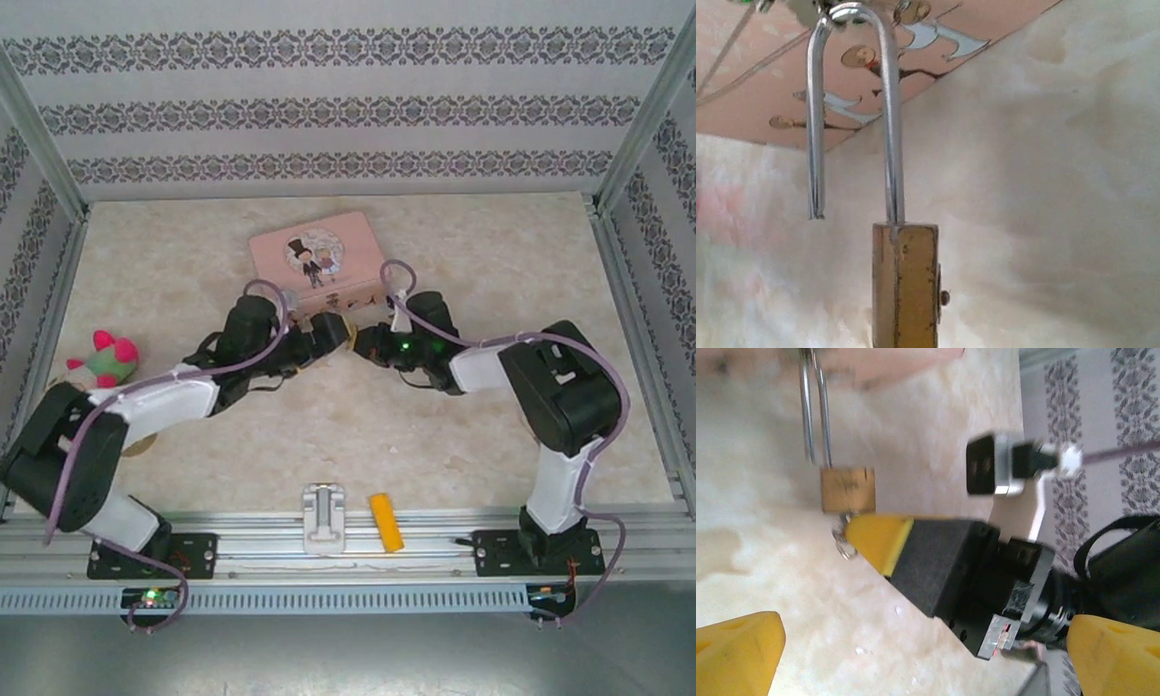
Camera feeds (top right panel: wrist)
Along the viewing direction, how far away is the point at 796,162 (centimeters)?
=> 25.1
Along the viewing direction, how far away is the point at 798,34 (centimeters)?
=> 12.6
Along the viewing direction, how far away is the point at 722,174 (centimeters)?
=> 36.6
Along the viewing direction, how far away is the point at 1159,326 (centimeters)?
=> 9.5
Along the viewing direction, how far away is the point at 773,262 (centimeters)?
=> 25.6
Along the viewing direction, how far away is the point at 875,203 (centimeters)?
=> 18.4
